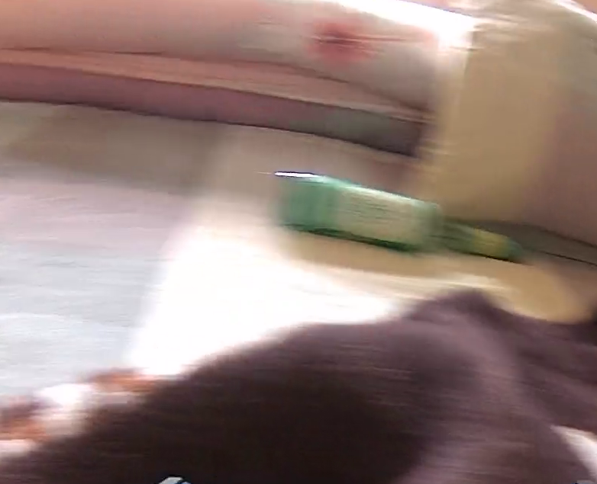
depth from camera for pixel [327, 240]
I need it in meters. 0.525 m.
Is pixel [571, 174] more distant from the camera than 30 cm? Yes.
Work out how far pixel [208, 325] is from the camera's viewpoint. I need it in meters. 0.374 m.
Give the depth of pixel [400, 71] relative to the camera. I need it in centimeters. 75.9 cm.
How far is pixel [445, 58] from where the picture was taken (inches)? 29.5 in.
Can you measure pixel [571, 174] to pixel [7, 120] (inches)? 28.8 in.
